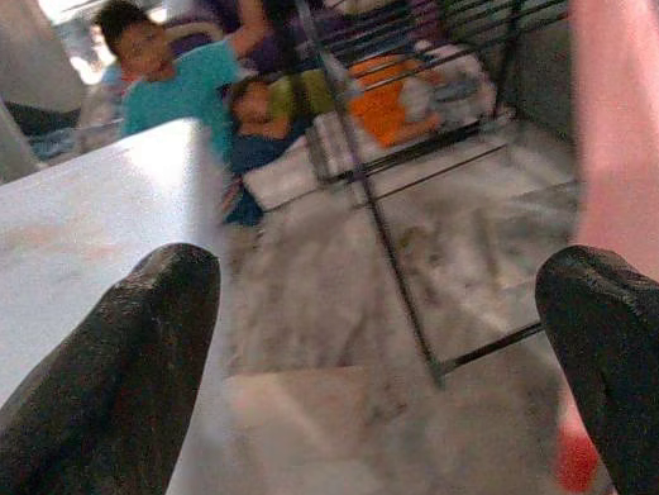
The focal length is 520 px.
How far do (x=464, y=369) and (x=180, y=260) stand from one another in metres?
0.99

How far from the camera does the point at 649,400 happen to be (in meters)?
0.07

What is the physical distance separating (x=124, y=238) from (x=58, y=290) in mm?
45

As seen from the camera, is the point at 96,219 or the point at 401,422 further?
the point at 401,422

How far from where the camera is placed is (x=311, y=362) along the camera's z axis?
1.14 m

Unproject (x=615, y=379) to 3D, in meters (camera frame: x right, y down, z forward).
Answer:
(0.042, 0.019, 0.075)

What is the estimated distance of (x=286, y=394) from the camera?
1093 mm

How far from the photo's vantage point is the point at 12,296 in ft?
0.89

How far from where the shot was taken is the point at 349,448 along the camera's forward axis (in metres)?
0.96

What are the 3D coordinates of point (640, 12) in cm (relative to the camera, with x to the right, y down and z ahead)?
(19.2, -14.5, 30.7)

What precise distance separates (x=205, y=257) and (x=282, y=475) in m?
0.96

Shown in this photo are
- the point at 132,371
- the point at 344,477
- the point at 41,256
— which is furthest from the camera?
the point at 344,477

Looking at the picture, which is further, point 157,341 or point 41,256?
point 41,256

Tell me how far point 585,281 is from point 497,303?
3.514ft

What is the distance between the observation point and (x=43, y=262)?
29.3 centimetres

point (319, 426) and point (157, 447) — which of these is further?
point (319, 426)

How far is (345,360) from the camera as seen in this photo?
1113 mm

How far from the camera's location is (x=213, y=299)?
9.9cm

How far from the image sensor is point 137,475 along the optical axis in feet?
0.22

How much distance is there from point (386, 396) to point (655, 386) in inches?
39.02

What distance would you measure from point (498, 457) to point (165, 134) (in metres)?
0.77

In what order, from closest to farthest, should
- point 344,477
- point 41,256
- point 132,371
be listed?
1. point 132,371
2. point 41,256
3. point 344,477

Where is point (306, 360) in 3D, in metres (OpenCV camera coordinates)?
(-0.051, 0.250, 1.148)
